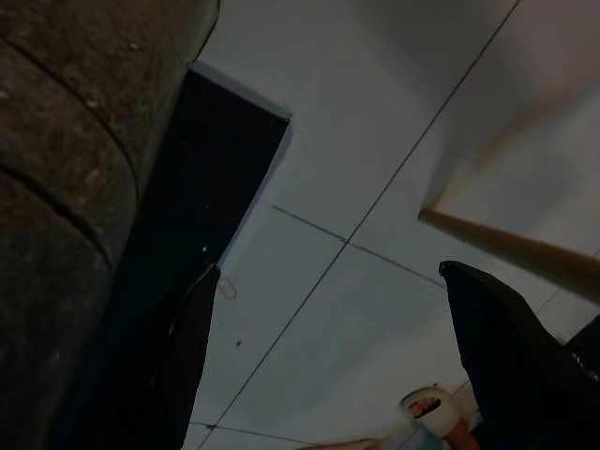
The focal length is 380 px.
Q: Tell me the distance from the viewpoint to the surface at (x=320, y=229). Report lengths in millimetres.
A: About 605 millimetres from the camera.
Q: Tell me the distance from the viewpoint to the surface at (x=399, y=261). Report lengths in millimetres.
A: About 657 millimetres from the camera.
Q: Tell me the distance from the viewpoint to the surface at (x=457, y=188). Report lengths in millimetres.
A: About 609 millimetres from the camera.
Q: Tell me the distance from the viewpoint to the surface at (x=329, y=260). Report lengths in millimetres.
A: About 634 millimetres from the camera.
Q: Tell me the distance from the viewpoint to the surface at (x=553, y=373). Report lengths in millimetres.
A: About 67 millimetres from the camera.
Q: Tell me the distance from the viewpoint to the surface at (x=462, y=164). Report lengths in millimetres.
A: About 591 millimetres from the camera.
